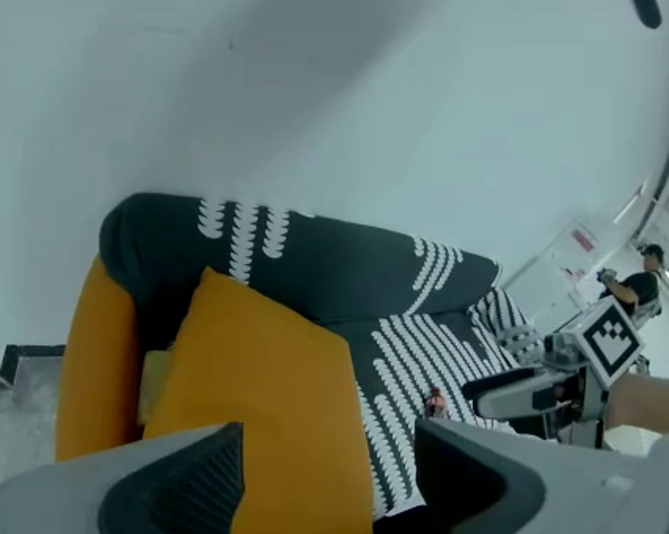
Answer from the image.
Looking through the camera, the spot at column 464, row 297 is about 106.5 cm away.
In this image, the depth of the pillow at column 270, row 415 is roughly 29.8 cm.
Looking at the spot at column 440, row 175 and the spot at column 261, row 129, the one further back is the spot at column 440, row 175.
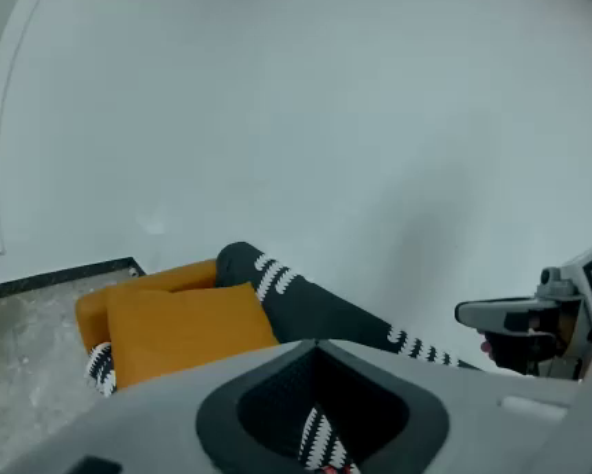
Looking through the camera, the spot at column 128, row 252 is about 136.7 cm away.
In this image, the depth of the pillow at column 184, row 330 is roughly 52.4 cm.
Looking at the spot at column 360, row 182 and the spot at column 169, row 340, the one further back is the spot at column 360, row 182.
